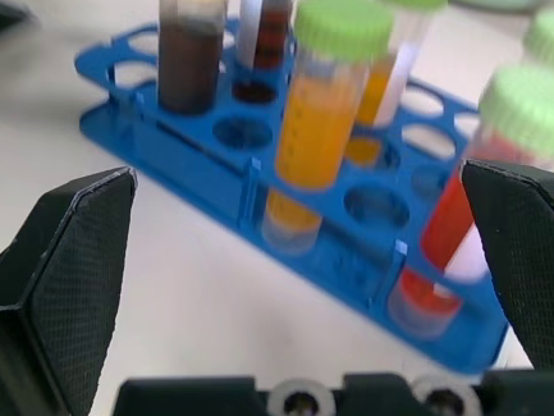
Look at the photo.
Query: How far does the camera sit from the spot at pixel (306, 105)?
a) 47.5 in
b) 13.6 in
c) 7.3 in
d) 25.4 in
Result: c)
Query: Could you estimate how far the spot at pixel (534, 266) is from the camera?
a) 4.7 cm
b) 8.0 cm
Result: b)
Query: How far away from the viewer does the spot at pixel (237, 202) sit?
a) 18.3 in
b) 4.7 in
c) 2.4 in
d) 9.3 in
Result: d)
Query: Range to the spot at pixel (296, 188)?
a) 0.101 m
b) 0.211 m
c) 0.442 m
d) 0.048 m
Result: b)
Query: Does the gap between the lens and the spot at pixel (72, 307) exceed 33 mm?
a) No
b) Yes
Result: b)
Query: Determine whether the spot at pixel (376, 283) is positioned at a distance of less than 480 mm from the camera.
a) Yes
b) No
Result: a)
